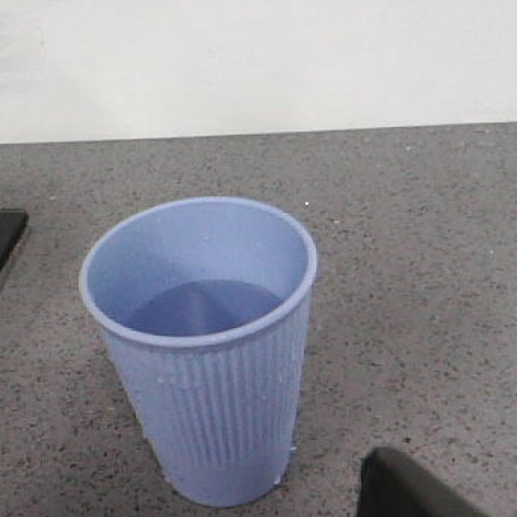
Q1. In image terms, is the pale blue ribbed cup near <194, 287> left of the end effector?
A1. nope

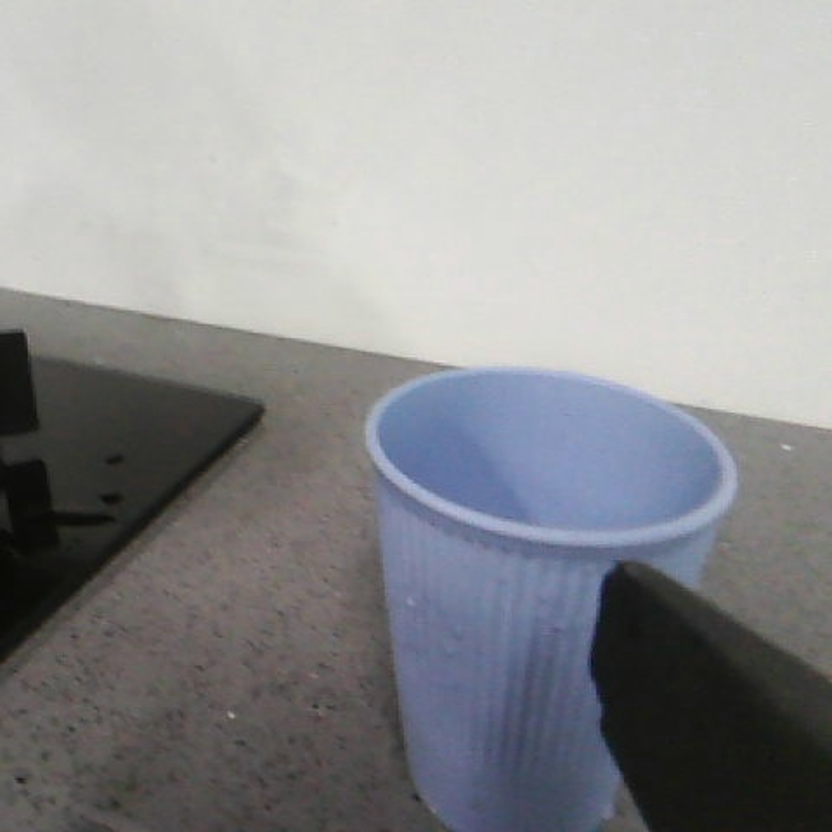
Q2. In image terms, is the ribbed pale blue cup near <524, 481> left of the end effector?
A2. nope

